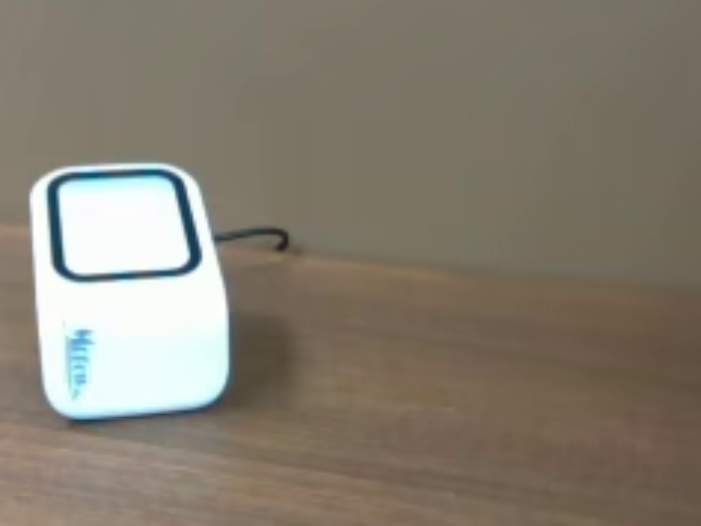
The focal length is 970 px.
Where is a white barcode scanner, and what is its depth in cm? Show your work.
Pixel: (129, 280)
Opposite edges: (35, 296), (222, 283)
Size in the image = √((222 - 35)² + (296 - 283)²) = 187 px
Actual size ≈ 9.0 cm
Depth = focal length · actual size / size in the image = 970 · 9.0 / 187 = 46.7 cm
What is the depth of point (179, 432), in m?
0.46
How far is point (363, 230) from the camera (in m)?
0.65
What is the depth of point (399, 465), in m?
0.44
